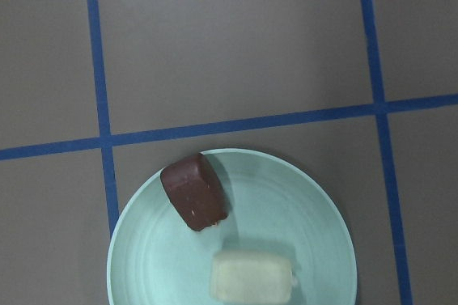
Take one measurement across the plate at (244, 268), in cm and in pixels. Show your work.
Physical span ≈ 19.8 cm
Endpoints: (107, 268), (355, 268)
Apparent span = 355 - 107 = 248 px
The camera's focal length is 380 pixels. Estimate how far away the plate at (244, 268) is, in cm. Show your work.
Depth = focal length · physical span / apparent span = 380 · 19.8 / 248 = 30.3 cm
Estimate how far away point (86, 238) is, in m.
0.328
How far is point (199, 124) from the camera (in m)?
0.327
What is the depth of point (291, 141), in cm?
32.4
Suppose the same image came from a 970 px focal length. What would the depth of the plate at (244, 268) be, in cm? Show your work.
Depth = focal length · physical span / apparent span = 970 · 19.8 / 248 = 77.4 cm
